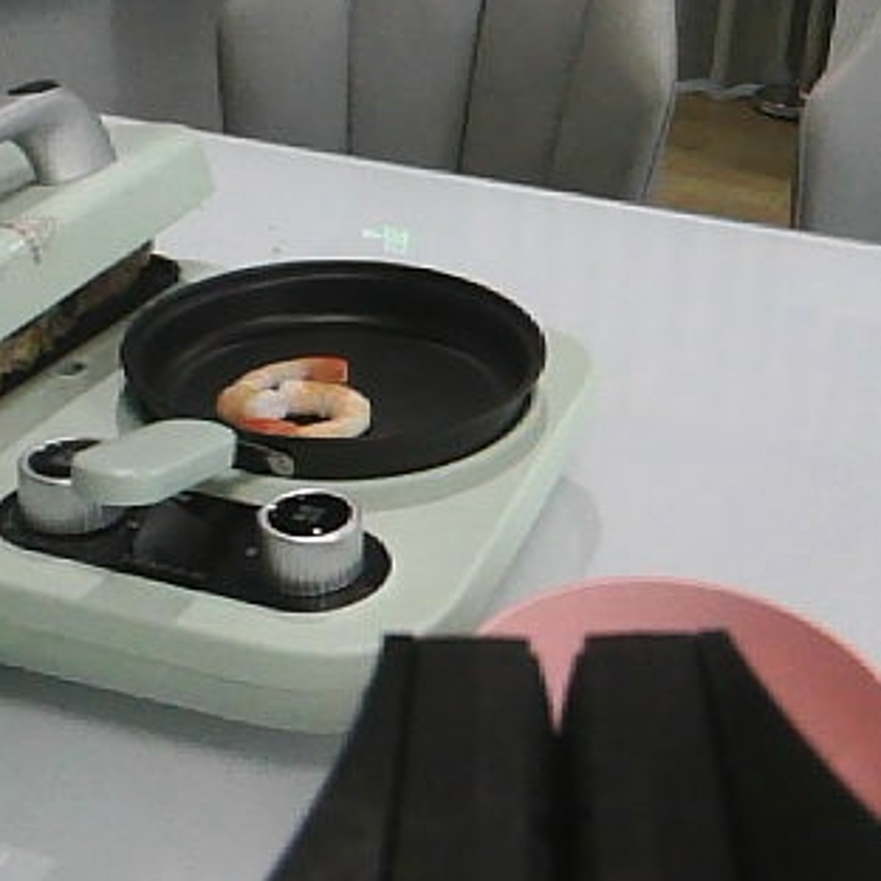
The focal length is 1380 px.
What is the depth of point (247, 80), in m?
1.392
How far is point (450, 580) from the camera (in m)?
0.440
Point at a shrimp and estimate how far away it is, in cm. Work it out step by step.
Position in the image: (297, 396)
Edge pixels: (218, 396), (362, 396)
Size in pixels = 362 - 218 = 144 px
True size: about 5.5 cm
Distance = focal length * true size / size in pixels = 1380 * 5.5 / 144 = 52.7 cm
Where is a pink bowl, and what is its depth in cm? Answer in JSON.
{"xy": [831, 693], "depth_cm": 43.9}
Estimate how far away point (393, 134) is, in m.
1.456
